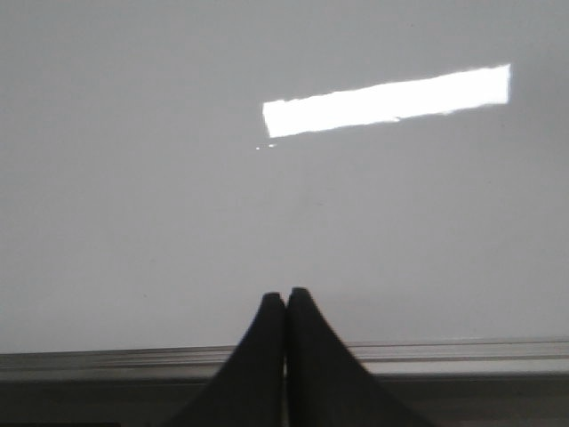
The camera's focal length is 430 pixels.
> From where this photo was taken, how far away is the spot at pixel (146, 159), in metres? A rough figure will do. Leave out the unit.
0.31
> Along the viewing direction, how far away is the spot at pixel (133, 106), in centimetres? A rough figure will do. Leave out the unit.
32
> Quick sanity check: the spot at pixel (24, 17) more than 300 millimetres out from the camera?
Yes.
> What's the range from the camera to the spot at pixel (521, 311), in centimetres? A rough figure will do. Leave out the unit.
25
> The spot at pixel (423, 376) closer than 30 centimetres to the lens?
Yes.
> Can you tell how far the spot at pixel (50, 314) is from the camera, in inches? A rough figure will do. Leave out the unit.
12
